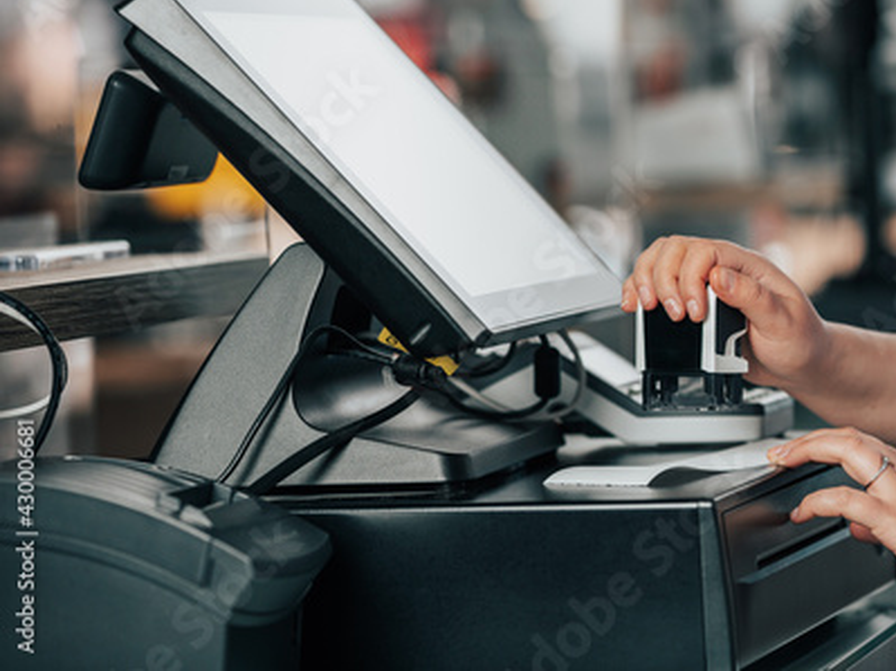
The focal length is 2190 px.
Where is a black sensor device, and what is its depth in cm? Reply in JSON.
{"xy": [142, 140], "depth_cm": 128.3}
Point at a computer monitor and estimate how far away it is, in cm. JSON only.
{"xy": [367, 160], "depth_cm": 123.7}
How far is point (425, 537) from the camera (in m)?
1.195
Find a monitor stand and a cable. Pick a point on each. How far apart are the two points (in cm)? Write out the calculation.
Monitor stand: at (328, 402), depth ≈ 127.7 cm
Cable: at (364, 351), depth ≈ 129.2 cm
Offset across the image ≈ 3.6 cm
Depth offset = 129.2 - 127.7 = 1.5 cm
Total distance = √(offset across the image² + depth offset²) = √(3.6² + 1.5²) = 3.9 cm
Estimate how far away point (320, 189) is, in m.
1.197
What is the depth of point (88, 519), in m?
1.089
